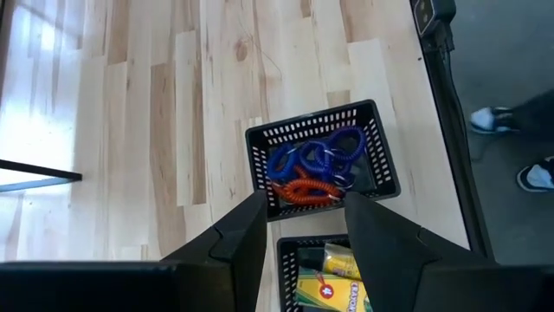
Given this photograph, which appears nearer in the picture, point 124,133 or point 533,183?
point 124,133

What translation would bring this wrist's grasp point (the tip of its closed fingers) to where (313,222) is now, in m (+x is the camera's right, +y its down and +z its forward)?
(0.034, 0.062, 0.247)

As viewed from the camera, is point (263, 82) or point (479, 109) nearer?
point (263, 82)

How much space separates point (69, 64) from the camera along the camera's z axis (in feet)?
1.60

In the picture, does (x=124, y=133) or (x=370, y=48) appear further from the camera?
(x=124, y=133)

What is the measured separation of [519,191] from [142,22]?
4.331 ft

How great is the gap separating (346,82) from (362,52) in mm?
50

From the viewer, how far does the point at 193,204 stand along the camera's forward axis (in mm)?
390

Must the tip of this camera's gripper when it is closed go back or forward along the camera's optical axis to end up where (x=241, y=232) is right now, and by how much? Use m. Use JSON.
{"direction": "back", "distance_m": 0.039}

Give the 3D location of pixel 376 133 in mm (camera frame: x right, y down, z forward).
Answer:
(113, -28, 324)

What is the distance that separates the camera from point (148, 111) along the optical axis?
1.433 ft

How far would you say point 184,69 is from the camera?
44.1 cm

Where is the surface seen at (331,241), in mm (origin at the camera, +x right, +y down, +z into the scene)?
(60, 93, 315)

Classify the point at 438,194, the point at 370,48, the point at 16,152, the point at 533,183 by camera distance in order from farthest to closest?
the point at 533,183, the point at 16,152, the point at 370,48, the point at 438,194

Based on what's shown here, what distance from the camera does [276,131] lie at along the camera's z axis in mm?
348

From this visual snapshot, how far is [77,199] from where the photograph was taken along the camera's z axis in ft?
1.40

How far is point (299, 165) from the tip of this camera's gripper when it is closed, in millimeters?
240

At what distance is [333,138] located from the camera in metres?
0.36

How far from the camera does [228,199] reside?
1.257 ft

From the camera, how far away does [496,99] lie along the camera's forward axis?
1.13 metres

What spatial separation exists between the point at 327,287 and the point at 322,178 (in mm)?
121

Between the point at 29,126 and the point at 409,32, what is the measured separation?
2.045 feet

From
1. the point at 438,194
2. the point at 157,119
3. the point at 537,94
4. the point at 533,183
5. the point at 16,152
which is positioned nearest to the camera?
the point at 438,194

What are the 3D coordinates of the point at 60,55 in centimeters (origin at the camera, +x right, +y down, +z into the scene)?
(-39.0, -18.3, 49.4)

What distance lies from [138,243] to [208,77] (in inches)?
10.34

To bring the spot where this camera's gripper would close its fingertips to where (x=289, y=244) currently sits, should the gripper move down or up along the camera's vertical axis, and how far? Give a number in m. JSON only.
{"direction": "down", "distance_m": 0.077}

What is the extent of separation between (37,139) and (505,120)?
1458 mm
